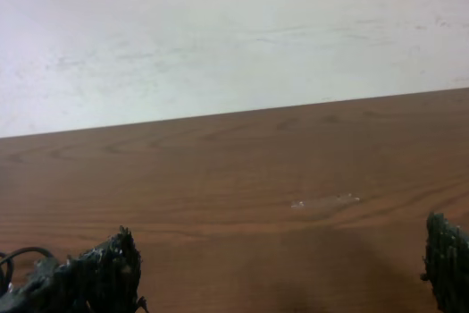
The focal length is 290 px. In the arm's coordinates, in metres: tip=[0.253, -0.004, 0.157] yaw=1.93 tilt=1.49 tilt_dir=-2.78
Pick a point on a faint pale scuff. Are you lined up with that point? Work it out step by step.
Faint pale scuff: at (326, 202)
Spot straight below the gripper: below the picture
Offset right in the picture ~ 0.044 m
Offset up in the picture ~ 0.212 m
Picture right, in the arm's axes = (cos(yaw), sin(yaw)) = (cos(1.93), sin(1.93)) = (-0.352, 0.936)
Picture up, in the arm's axes = (-sin(yaw), cos(yaw)) = (-0.936, -0.352)
Move = offset right * picture right + offset up * picture up = 0.044 * (-0.352, 0.936) + 0.212 * (-0.936, -0.352) = (-0.214, -0.033) m
Goal = tip + move = (0.253, -0.004) + (-0.214, -0.033) = (0.039, -0.037) m
Distance to move = sqrt((-0.214)**2 + (-0.033)**2) = 0.217 m
Lined up (within 0.02 m)? 0.217 >= 0.02, so no
